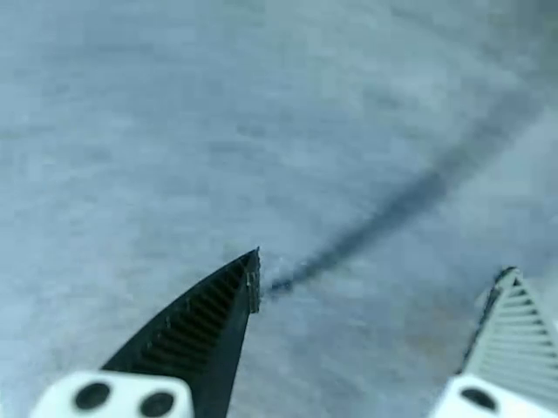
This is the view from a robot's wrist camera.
Input: Find the distance between the surface at (225, 209) and the camera.
(A) 6 inches
(B) 11 inches
Output: (A) 6 inches
Input: Out of the surface at (310, 232) and the surface at (90, 334), which is closer in?
(A) the surface at (310, 232)
(B) the surface at (90, 334)
Output: (A) the surface at (310, 232)
Input: The surface at (494, 335) and the surface at (339, 249): which of them is farther from the lens?
(A) the surface at (339, 249)
(B) the surface at (494, 335)
Output: (A) the surface at (339, 249)
Input: Checking: how far is the surface at (296, 46) from my camera right now?
(A) 5 inches
(B) 4 inches
Output: (A) 5 inches
Input: Tell me how far into the scene the surface at (484, 70) sits, measured from the camera.
(A) 5 inches
(B) 3 inches
Output: (A) 5 inches
Input: How far does the surface at (339, 249) sit from the surface at (296, 46)?
(A) 10 inches
(B) 3 inches
(C) 5 inches
(D) 20 inches
Output: (B) 3 inches
Input: Calculate the distance from the surface at (90, 334) to the surface at (225, 209).
(A) 4 inches
(B) 5 inches
(C) 8 inches
(D) 11 inches
Output: (A) 4 inches
